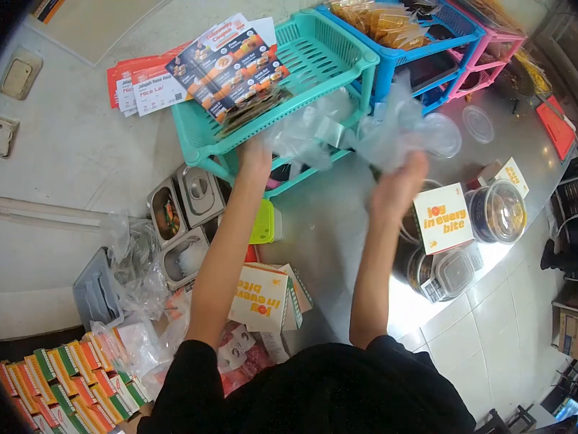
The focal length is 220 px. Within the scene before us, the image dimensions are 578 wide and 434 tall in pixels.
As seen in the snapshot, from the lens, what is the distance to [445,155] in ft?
1.584

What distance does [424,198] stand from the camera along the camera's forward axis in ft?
1.119

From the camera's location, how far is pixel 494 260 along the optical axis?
42.3 cm

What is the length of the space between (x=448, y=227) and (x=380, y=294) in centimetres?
17.4

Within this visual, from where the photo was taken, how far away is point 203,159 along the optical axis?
10.85 inches

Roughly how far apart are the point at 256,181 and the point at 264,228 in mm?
158

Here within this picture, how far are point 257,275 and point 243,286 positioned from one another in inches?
1.36

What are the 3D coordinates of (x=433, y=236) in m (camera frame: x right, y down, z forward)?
(0.250, 0.034, 0.328)

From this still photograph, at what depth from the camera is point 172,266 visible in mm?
543

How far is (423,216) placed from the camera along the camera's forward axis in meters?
0.336

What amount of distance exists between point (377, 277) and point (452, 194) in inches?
8.36

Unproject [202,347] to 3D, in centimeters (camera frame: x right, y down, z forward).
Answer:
(-11.0, 16.1, 22.9)

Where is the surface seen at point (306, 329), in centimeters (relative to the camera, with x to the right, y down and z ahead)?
(4.5, 30.9, 56.0)

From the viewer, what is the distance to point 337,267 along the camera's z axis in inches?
21.15

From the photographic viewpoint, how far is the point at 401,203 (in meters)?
0.276

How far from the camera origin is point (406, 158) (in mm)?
286
